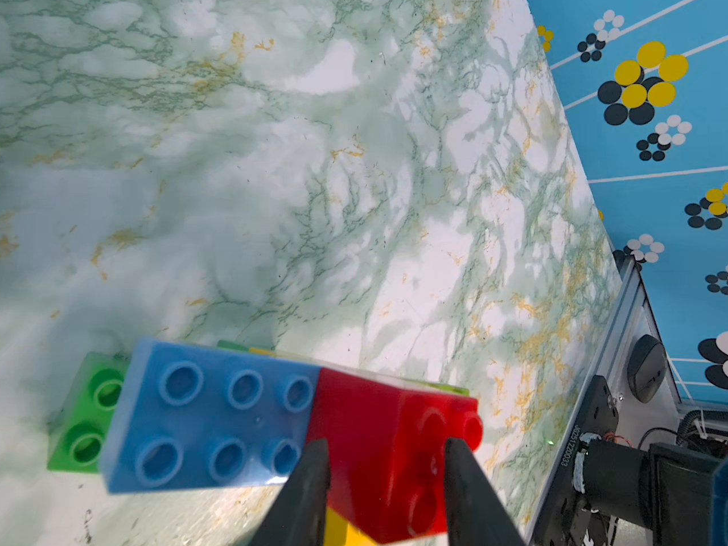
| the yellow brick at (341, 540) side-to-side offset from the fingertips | 1.9 cm left |
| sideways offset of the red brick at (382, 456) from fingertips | 0.1 cm right |
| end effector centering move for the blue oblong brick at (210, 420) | 4.1 cm left and 0.9 cm up |
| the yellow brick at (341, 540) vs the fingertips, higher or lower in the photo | Lower |
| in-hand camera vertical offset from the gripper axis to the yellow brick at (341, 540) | 12.9 cm down |
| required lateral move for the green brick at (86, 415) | Left |
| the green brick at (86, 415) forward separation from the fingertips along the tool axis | 2.7 cm |
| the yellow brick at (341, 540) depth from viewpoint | 19.8 cm |
